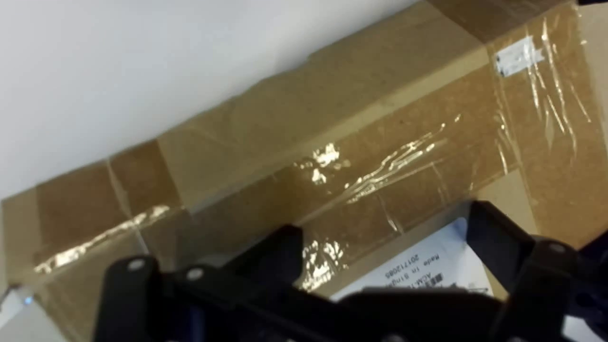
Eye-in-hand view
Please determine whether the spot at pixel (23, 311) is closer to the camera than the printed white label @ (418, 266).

yes

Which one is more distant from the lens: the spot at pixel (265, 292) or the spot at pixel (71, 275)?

the spot at pixel (71, 275)

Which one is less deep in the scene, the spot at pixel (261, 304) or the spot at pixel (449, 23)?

the spot at pixel (261, 304)

